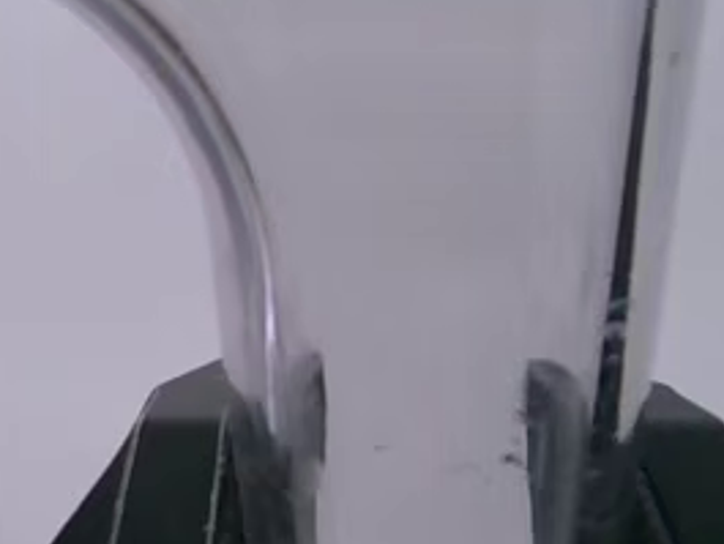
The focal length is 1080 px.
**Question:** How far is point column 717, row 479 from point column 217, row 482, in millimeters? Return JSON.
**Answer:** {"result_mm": 33}

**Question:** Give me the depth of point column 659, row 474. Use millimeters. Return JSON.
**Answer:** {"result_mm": 71}

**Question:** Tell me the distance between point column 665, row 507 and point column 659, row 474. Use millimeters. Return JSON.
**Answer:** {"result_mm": 2}

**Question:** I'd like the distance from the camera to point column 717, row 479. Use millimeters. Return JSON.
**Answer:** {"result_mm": 73}

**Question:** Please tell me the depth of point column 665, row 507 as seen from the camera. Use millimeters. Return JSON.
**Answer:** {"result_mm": 70}

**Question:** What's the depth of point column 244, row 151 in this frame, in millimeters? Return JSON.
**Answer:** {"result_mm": 74}

